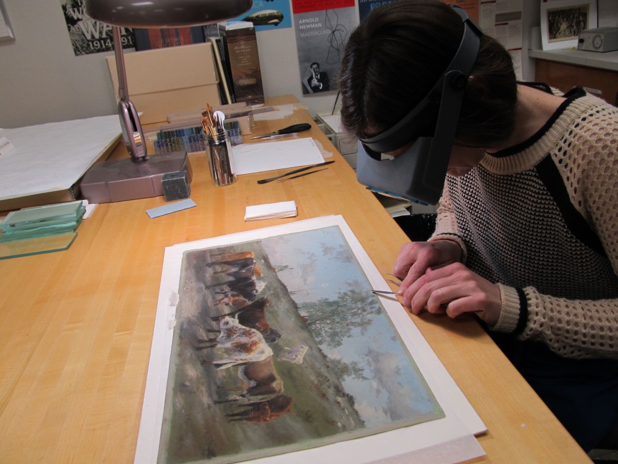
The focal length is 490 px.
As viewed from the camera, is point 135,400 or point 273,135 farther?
point 273,135

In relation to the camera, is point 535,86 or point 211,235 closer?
point 535,86

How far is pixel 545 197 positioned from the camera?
0.75 m

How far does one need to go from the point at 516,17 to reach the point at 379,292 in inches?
71.2

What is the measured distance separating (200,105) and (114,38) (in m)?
0.70

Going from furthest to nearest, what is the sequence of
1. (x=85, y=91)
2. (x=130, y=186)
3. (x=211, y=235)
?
(x=85, y=91) > (x=130, y=186) > (x=211, y=235)

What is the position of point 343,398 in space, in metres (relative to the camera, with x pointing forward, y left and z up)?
(0.56, -0.04, -0.19)

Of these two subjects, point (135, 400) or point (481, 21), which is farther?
point (481, 21)

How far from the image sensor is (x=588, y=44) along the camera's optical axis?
1.80 m

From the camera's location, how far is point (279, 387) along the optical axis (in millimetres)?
588

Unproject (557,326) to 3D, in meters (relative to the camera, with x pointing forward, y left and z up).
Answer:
(0.67, -0.34, -0.13)

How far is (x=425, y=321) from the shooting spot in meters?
0.68

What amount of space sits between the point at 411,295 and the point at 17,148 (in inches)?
55.3

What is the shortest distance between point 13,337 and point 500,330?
0.73 m

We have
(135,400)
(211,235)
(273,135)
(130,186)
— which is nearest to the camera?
(135,400)

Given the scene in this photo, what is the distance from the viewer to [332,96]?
7.09ft

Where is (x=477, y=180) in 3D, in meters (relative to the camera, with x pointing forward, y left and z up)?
(0.89, -0.31, 0.09)

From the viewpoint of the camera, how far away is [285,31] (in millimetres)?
2012

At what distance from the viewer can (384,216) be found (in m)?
1.00

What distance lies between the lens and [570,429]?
2.48ft

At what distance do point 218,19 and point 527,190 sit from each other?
26.5 inches

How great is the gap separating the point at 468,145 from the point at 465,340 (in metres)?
0.26

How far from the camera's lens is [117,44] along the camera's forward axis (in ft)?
3.83
